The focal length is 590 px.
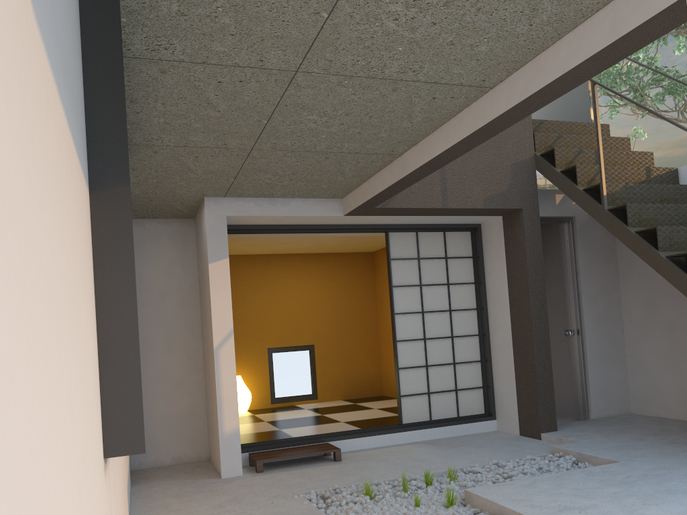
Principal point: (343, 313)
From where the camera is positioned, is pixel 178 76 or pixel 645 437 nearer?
pixel 178 76

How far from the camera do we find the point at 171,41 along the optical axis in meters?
2.23

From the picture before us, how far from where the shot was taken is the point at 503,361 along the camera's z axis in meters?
5.63

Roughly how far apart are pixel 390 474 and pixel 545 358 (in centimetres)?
186

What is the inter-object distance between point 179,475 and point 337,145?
9.53 ft

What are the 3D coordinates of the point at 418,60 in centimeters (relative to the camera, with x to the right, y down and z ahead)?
(32, -108, 253)

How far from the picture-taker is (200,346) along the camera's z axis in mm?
5350

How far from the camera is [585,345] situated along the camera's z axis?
5.77m

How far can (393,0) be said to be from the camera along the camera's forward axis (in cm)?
206

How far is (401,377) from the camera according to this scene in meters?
5.61

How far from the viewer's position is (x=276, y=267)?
26.4 ft

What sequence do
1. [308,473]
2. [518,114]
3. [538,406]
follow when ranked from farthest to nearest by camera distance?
[538,406] > [308,473] > [518,114]

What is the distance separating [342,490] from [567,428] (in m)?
2.43

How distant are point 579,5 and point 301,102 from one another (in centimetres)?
130

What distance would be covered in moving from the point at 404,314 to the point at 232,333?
1.78 meters

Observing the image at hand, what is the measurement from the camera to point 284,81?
2646 millimetres

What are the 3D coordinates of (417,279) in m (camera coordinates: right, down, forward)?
(0.72, -0.33, 5.72)

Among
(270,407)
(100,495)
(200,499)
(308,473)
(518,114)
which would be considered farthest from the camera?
(270,407)

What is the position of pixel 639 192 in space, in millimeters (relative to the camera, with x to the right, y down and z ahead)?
(2368, -967, 4746)

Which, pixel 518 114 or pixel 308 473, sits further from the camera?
pixel 308 473

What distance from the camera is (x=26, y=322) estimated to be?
0.57 m

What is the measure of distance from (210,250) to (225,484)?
1.78 metres
